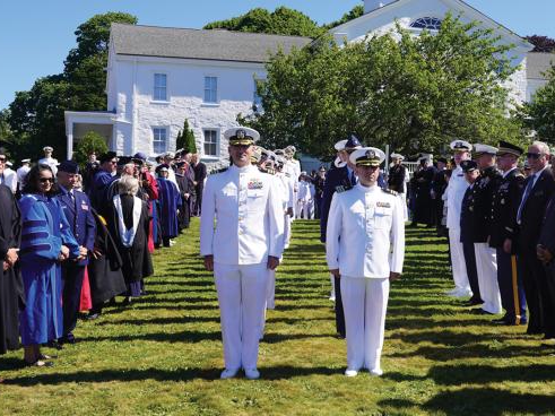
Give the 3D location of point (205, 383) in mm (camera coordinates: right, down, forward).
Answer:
(-699, 1698, 6700)

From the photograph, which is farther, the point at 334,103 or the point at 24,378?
the point at 334,103

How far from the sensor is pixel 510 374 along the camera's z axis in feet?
23.5

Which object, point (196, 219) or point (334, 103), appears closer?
point (196, 219)

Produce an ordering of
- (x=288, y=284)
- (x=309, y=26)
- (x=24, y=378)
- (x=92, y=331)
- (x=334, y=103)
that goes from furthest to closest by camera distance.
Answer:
(x=309, y=26) → (x=334, y=103) → (x=288, y=284) → (x=92, y=331) → (x=24, y=378)

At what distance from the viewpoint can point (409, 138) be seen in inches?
1351

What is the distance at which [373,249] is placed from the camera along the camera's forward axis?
21.9 ft

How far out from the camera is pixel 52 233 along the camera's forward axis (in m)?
7.30

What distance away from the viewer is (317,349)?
7967mm

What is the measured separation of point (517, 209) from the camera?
9.07m

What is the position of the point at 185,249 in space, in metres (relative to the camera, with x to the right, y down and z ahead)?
(-2.32, 1.04, 17.57)

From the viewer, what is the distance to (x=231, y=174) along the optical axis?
6.81 m

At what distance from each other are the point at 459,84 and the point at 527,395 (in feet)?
92.3

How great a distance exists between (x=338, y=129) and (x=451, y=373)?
2688 cm

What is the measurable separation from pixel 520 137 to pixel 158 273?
26368 mm

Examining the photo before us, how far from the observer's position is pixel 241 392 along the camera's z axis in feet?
21.0

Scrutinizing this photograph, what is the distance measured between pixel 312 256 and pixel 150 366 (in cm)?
950

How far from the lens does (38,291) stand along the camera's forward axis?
7123 millimetres

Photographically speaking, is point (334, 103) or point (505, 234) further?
point (334, 103)

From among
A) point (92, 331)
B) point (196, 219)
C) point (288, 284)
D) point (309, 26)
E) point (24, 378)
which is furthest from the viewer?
point (309, 26)

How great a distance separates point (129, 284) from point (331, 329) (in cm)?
339

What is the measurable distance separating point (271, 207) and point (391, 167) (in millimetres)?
13100

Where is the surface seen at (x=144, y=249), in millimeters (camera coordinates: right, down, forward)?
(-2061, 637, 10710)
